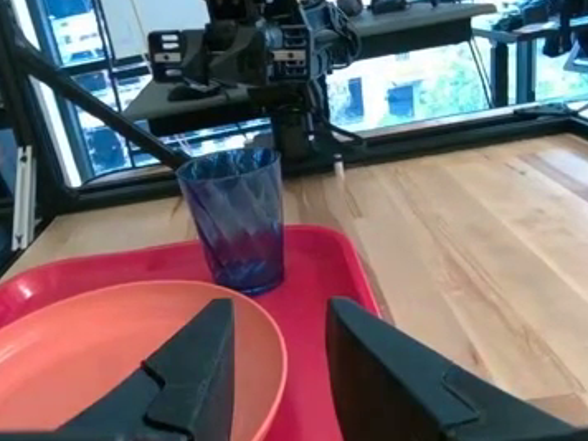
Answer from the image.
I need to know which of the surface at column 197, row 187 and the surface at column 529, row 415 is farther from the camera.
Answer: the surface at column 197, row 187
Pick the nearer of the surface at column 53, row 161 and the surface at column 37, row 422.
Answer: the surface at column 37, row 422
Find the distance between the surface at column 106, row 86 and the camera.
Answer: about 130.7 inches
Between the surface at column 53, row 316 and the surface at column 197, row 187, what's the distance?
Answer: about 6.2 inches
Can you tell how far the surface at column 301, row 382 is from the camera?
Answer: about 14.2 inches
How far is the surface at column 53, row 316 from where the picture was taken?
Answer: about 16.4 inches
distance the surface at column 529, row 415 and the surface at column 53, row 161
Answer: about 30.0 inches
